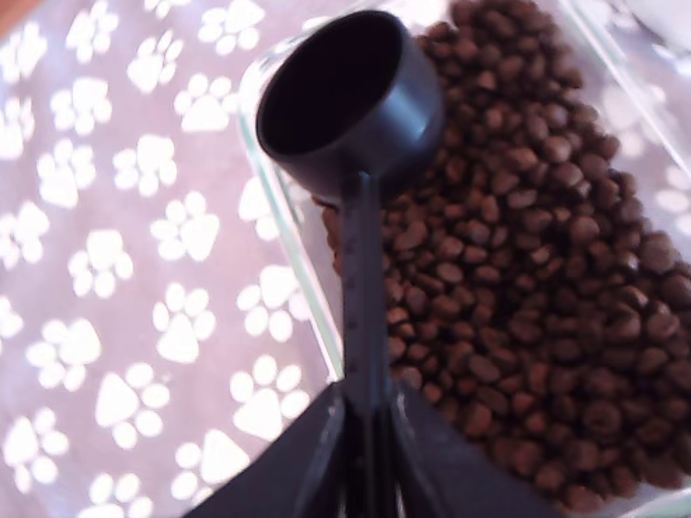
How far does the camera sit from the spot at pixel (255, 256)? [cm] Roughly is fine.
27 cm
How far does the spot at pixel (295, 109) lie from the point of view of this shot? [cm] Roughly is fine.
17 cm
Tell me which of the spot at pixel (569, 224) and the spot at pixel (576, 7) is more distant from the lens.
The spot at pixel (576, 7)
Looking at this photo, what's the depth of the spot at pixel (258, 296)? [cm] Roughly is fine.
26 cm
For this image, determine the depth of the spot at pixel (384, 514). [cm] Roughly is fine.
11 cm
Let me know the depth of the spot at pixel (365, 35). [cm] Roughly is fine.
16 cm
